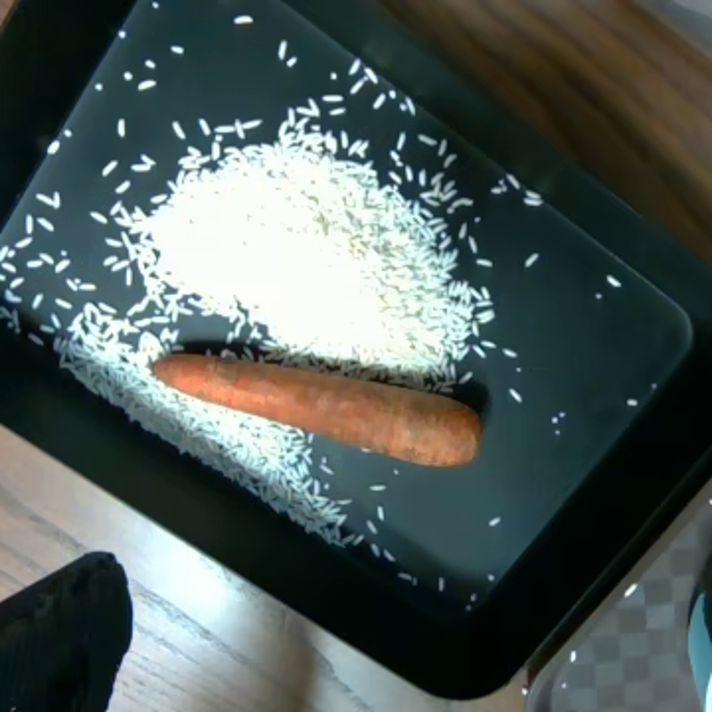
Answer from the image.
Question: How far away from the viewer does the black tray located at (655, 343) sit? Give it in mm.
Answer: In camera coordinates, the black tray located at (655, 343) has a depth of 258 millimetres.

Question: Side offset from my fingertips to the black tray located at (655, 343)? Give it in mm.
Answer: Relative to the jaws, the side-to-side position of the black tray located at (655, 343) is 98 millimetres to the right.

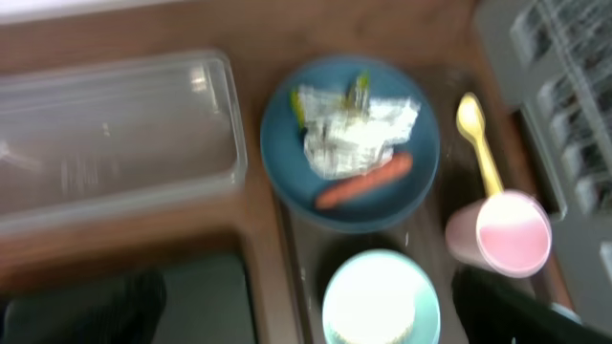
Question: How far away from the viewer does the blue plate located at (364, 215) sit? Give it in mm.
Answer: In camera coordinates, the blue plate located at (364, 215) has a depth of 345 millimetres.

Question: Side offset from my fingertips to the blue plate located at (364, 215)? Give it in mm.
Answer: Relative to the jaws, the side-to-side position of the blue plate located at (364, 215) is 62 millimetres to the right.

